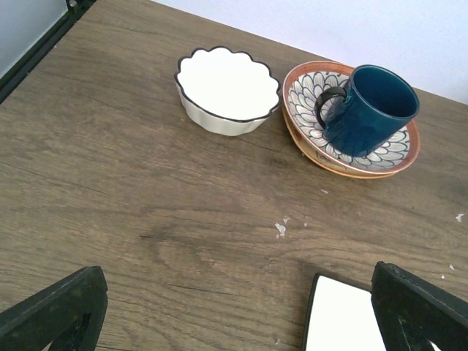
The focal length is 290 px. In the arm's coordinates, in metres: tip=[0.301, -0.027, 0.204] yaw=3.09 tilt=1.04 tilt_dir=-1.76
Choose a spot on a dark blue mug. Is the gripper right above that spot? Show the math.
Dark blue mug: at (371, 110)
Going straight down, the gripper lands at: (188, 336)
Gap right in the picture ≈ 0.172 m
Gap up in the picture ≈ 0.213 m
Picture right, in the arm's axes = (cos(yaw), sin(yaw)) = (cos(3.09), sin(3.09)) = (-0.999, 0.052)
Picture up, in the arm's axes = (-sin(yaw), cos(yaw)) = (-0.052, -0.999)
Move = gap right * picture right + gap up * picture up = 0.172 * (-0.999, 0.052) + 0.213 * (-0.052, -0.999) = (-0.183, -0.204) m
Goal = tip + move = (0.301, -0.027) + (-0.183, -0.204) = (0.118, -0.231) m
Distance to move = sqrt((-0.183)^2 + (-0.204)^2) = 0.274 m
Lined up (within 0.02 m)? 0.274 >= 0.02, so no
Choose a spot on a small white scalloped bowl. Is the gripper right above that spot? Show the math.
Small white scalloped bowl: at (228, 91)
Going straight down, the gripper lands at: (188, 336)
Gap right in the picture ≈ 0.027 m
Gap up in the picture ≈ 0.308 m
Picture right, in the arm's axes = (cos(yaw), sin(yaw)) = (cos(3.09), sin(3.09)) = (-0.999, 0.052)
Picture up, in the arm's axes = (-sin(yaw), cos(yaw)) = (-0.052, -0.999)
Move = gap right * picture right + gap up * picture up = 0.027 * (-0.999, 0.052) + 0.308 * (-0.052, -0.999) = (-0.043, -0.306) m
Goal = tip + move = (0.301, -0.027) + (-0.043, -0.306) = (0.258, -0.333) m
Distance to move = sqrt((-0.043)^2 + (-0.306)^2) = 0.309 m
Lined up (within 0.02 m)? 0.309 >= 0.02, so no
